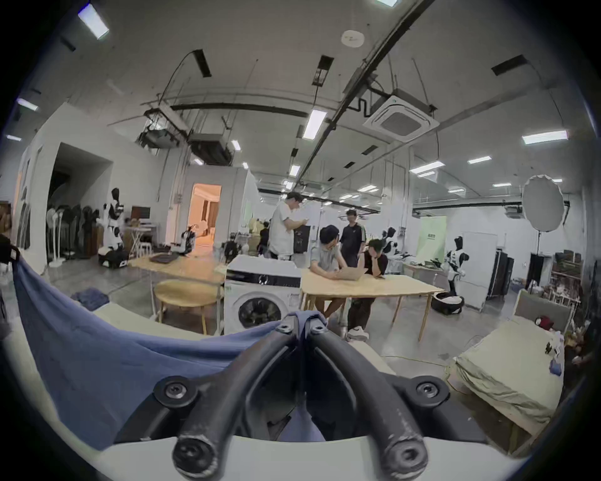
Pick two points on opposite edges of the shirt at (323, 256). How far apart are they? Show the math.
True size: about 35.5 cm
Endpoints: (310, 253), (336, 259)
Size in pixels = sqrt((336 - 310)^2 + (259 - 253)^2) = 27 px
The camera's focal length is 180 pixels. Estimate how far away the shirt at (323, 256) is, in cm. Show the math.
Distance = focal length * true size / size in pixels = 180 * 35.5 / 27 = 236.7 cm
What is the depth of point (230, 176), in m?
5.75
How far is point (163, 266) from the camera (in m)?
1.28
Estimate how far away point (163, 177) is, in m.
4.57
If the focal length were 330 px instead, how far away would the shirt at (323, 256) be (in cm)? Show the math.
Distance = focal length * true size / size in pixels = 330 * 35.5 / 27 = 433.9 cm
